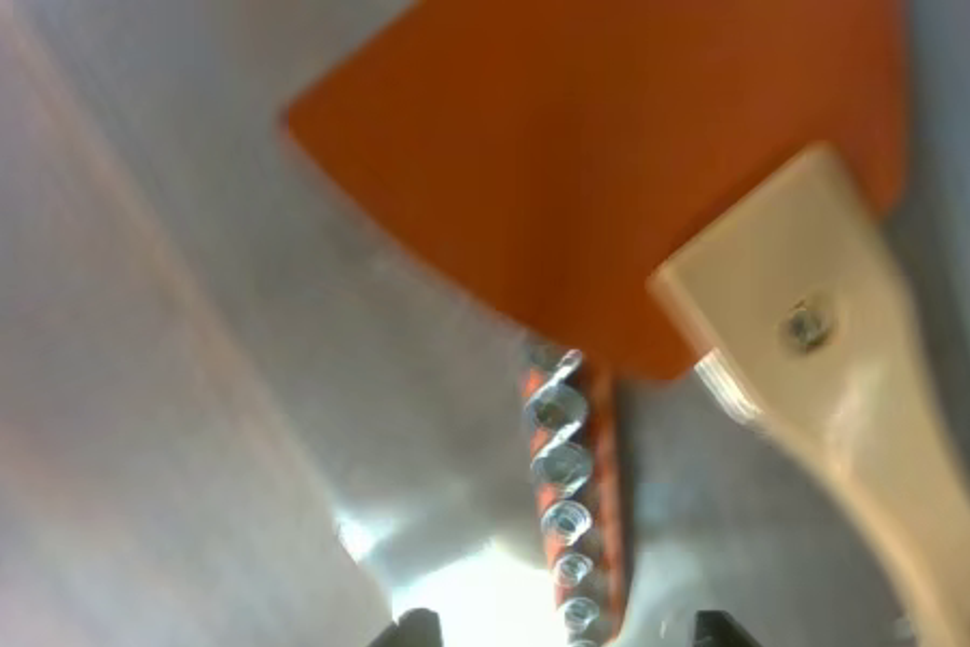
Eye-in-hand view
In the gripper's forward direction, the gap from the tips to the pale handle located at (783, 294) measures 43mm.
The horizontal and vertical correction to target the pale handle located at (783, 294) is 38mm to the right and 36mm up.
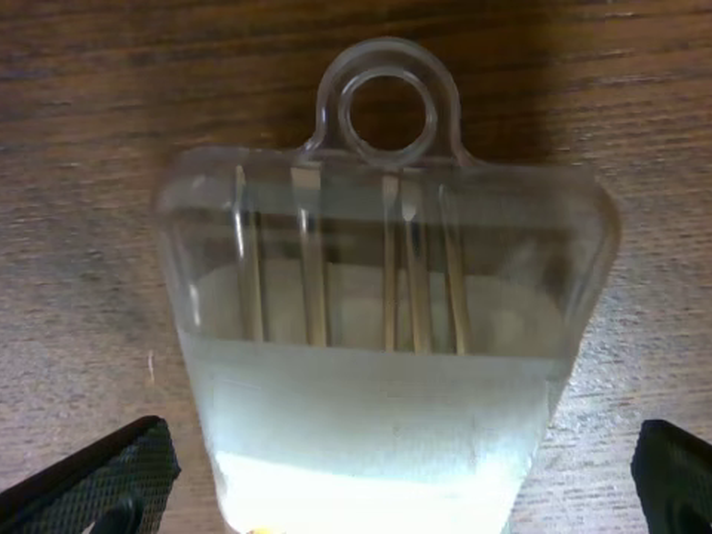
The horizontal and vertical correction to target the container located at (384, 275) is 2mm to the left and 40mm up.
